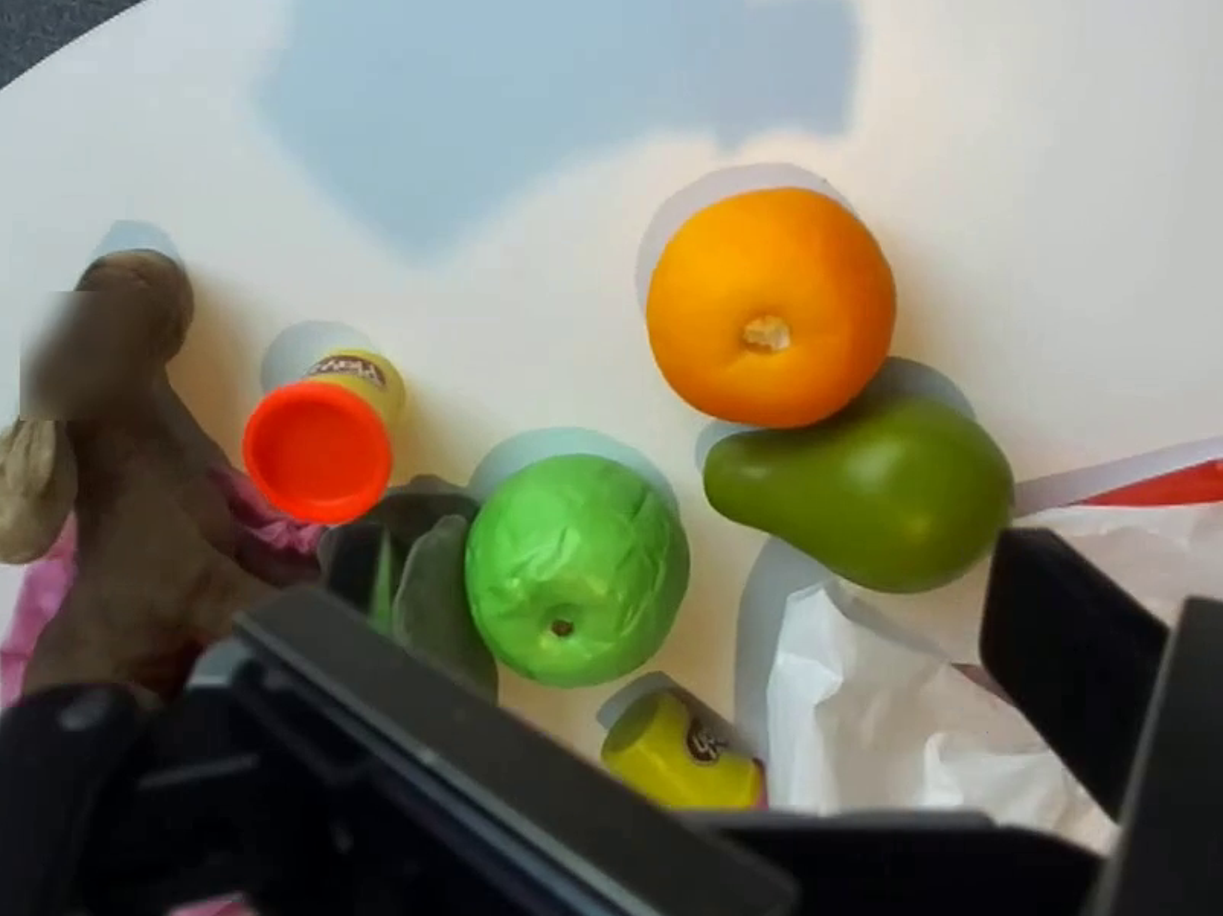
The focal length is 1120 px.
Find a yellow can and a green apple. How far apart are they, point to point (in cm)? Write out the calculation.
Yellow can: pixel (676, 752), depth ≈ 43.1 cm
Green apple: pixel (575, 569), depth ≈ 36.5 cm
Offset in the image plane ≈ 9.2 cm
Depth offset = 43.1 − 36.5 = 6.6 cm
Distance = √(offset in the image plane² + depth offset²) = √(9.2² + 6.6²) = 11.3 cm
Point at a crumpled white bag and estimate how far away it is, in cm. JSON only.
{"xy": [895, 706], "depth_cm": 39.0}
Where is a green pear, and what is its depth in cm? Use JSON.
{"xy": [882, 496], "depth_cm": 35.0}
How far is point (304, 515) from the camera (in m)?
0.387
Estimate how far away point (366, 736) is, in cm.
9.6
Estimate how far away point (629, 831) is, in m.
0.081
